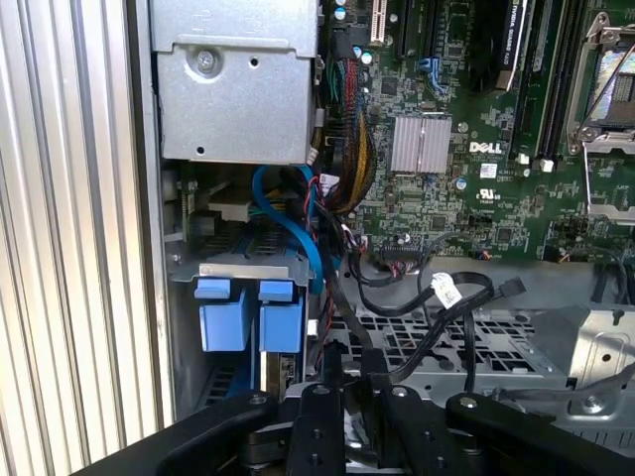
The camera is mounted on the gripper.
Give the depth of the surface at column 541, row 239 relative to the camera. Use m. Digits only.
0.333
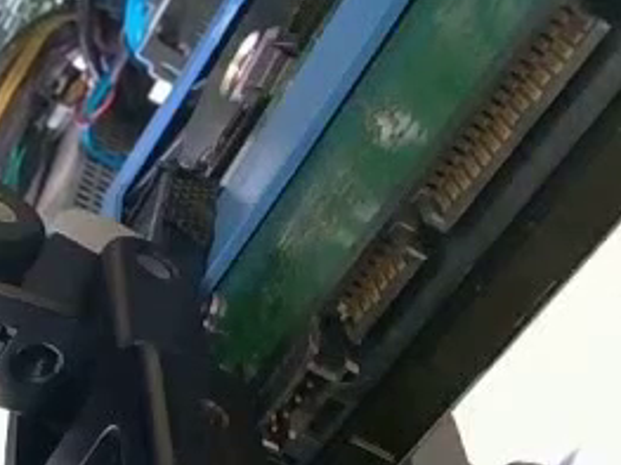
Give the depth of the surface at column 416, row 15 relative to the camera. Use m. Digits only.
0.116
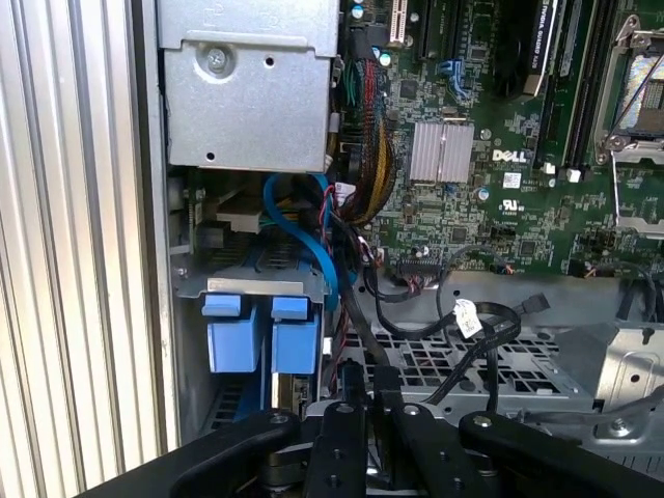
Give the depth of the surface at column 171, row 411 relative to the camera. Use m. Digits only.
0.192
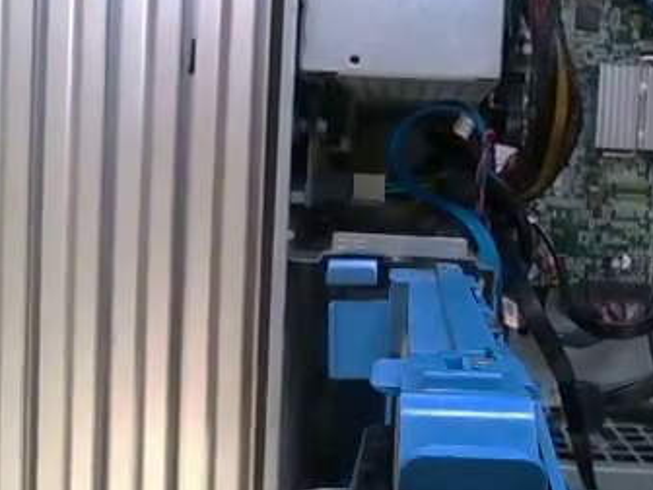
Give the depth of the surface at column 515, row 113 relative to the camera. Use m. Digits only.
0.342
